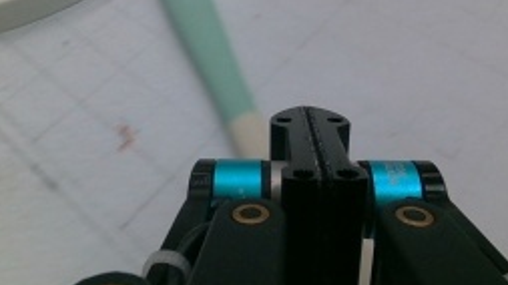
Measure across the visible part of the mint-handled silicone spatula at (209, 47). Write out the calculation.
Real size ≈ 1.5 cm
Opposite edges: (191, 56), (228, 40)
Size in pixels = √((228 − 191)² + (56 − 40)²) = 40 px
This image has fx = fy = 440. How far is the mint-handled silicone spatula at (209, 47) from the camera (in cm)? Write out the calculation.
Distance from the camera = focal length × real size / size in pixels = 440 × 1.5 / 40 = 16.5 cm
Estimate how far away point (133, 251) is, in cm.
12.2
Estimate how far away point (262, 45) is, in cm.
16.0
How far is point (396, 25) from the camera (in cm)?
16.1
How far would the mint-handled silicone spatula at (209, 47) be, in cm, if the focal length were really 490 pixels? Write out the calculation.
Distance from the camera = focal length × real size / size in pixels = 490 × 1.5 / 40 = 18.4 cm
